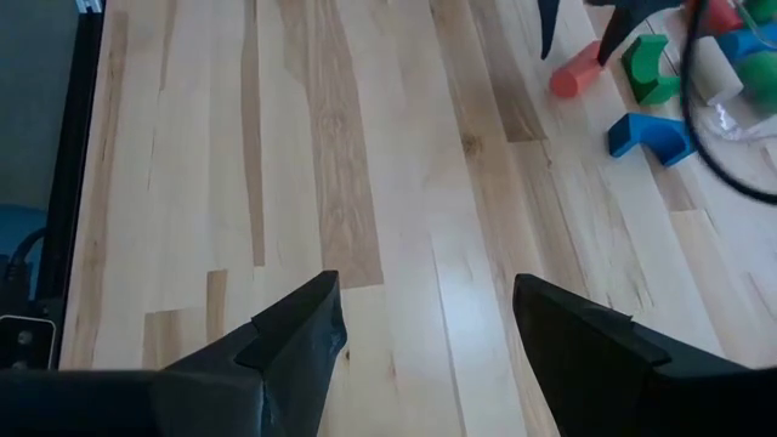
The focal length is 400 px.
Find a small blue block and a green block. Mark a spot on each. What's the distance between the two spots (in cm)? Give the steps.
Small blue block: at (659, 132), depth ≈ 35.6 cm
Green block: at (653, 86), depth ≈ 37.4 cm
Offset in the image plane ≈ 4.9 cm
Depth offset = 37.4 - 35.6 = 1.8 cm
Distance = √(offset in the image plane² + depth offset²) = √(4.9² + 1.8²) = 5.2 cm
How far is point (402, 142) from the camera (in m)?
0.353
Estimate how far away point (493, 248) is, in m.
0.326
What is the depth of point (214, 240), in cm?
30.8
